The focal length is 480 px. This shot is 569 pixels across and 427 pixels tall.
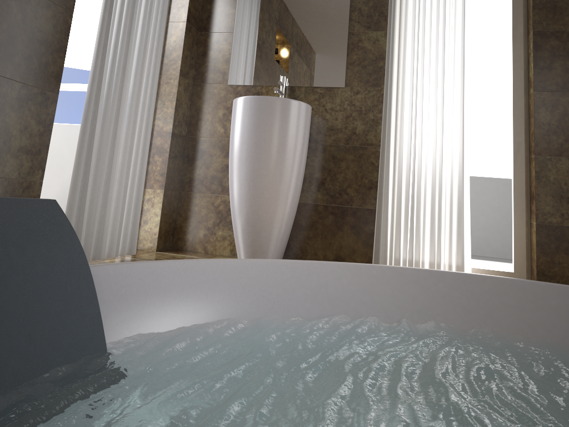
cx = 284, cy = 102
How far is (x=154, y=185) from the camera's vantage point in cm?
290

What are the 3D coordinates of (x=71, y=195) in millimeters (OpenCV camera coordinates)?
(-898, 390, 2028)

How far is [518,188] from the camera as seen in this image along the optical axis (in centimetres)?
268

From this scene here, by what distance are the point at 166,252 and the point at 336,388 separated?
226 cm

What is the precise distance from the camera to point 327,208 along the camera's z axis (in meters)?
2.82

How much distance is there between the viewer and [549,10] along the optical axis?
273 cm

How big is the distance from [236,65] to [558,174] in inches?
77.5

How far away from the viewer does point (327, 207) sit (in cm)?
282

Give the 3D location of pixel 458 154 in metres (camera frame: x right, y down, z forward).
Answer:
(0.96, 0.29, 2.65)

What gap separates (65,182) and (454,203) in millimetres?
2298

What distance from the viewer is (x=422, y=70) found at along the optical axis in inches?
110

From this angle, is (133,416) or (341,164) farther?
(341,164)

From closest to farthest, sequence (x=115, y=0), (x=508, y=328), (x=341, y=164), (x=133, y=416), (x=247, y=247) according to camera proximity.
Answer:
1. (x=133, y=416)
2. (x=508, y=328)
3. (x=115, y=0)
4. (x=247, y=247)
5. (x=341, y=164)

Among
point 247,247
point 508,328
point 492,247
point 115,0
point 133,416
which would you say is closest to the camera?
point 133,416

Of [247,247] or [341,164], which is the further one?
[341,164]

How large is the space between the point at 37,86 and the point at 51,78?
8 cm

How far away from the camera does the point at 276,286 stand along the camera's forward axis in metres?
1.22

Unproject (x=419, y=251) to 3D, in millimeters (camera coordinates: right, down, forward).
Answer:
(728, 802, 2595)

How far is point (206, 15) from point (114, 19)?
106cm

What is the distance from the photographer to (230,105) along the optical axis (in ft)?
10.2

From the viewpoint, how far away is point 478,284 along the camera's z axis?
4.34ft

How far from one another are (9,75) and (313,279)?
132 centimetres

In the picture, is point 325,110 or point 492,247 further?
point 492,247
